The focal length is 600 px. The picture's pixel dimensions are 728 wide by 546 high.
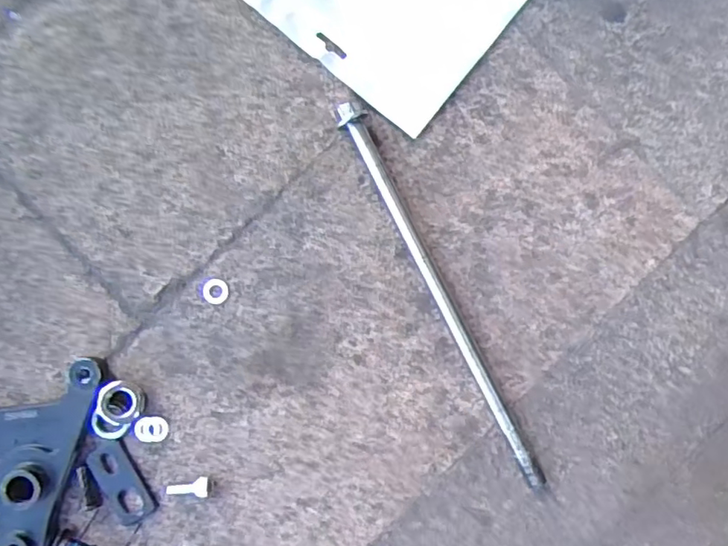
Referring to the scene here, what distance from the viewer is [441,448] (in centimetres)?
38.9

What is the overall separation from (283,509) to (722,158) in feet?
1.185

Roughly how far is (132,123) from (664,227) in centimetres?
34.8

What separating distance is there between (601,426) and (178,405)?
27.3cm

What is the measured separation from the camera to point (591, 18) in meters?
0.386

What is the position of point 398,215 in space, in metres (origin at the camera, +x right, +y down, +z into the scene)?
(0.022, -0.036, 0.376)

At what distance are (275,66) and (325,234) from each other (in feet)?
0.368

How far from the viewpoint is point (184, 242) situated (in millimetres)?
384

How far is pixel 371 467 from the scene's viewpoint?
15.37 inches

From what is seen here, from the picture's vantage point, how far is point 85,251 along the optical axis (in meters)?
0.386

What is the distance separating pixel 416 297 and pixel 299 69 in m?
0.164

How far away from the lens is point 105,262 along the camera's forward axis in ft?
1.267

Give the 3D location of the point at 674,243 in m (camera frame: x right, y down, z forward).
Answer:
(0.201, -0.019, 0.389)

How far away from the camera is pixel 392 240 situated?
386 millimetres

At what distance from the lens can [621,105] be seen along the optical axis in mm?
387

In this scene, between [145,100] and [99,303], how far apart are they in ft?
0.438

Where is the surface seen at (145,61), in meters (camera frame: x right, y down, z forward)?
(-0.138, -0.134, 0.381)

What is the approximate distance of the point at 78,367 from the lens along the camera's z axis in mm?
373
